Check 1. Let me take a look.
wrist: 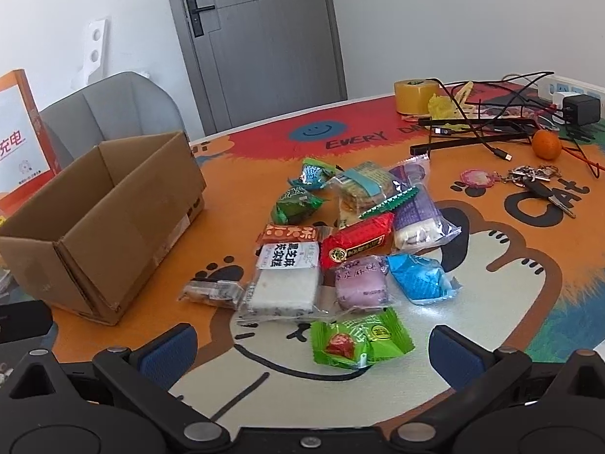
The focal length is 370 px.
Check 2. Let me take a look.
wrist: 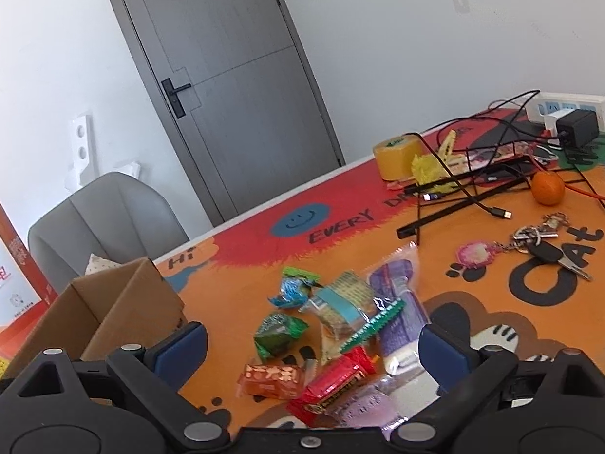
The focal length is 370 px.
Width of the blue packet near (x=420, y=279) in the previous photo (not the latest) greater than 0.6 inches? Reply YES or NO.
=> YES.
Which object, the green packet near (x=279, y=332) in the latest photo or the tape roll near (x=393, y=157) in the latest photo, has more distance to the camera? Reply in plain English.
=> When the green packet near (x=279, y=332) in the latest photo and the tape roll near (x=393, y=157) in the latest photo are compared by camera distance, the farther is the tape roll.
